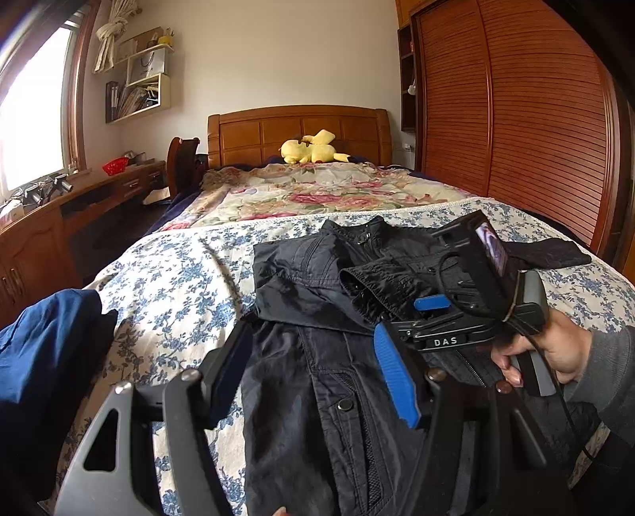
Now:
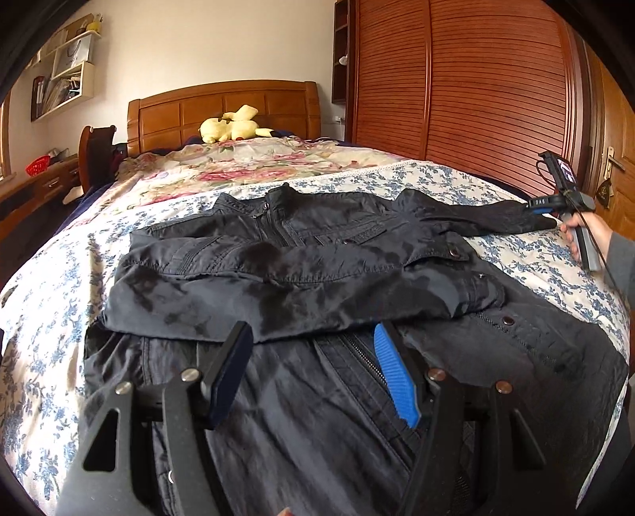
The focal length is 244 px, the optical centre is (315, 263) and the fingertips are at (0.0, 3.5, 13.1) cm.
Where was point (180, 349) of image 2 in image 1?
[330, 335]
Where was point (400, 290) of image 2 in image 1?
[470, 311]
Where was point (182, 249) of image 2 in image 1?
[310, 265]
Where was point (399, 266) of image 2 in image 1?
[469, 292]
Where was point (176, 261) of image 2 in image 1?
[308, 275]
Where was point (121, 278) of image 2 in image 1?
[265, 283]
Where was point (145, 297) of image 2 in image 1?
[292, 299]
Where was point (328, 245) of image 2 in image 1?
[418, 271]
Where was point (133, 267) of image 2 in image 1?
[274, 276]
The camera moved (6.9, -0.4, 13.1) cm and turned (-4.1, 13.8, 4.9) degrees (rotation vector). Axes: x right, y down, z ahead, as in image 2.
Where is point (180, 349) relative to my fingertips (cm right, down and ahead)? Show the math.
In image 1: (330, 335)
Lens distortion: too large to triangulate
Depth by eye ≈ 17.8 cm
Right of the camera ≈ -11.6 cm
Down from the camera ≈ 7.4 cm
From the fingertips = (right, down, depth) - fingertips = (-11.6, 7.4, 17.8) - (0.0, 3.5, 13.1) = (-11.6, 3.9, 4.7) cm
Would the fingertips close on that exact spot? no
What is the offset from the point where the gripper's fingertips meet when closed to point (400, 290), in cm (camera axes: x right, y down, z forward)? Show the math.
In image 1: (470, 311)
Lens distortion: too large to triangulate
Depth by eye ≈ 22.8 cm
Right of the camera ≈ 8.4 cm
Down from the camera ≈ 2.6 cm
From the fingertips = (right, down, depth) - fingertips = (8.4, 2.6, 22.8) - (0.0, 3.5, 13.1) = (8.4, -0.9, 9.7) cm
Would the fingertips close on that exact spot? no
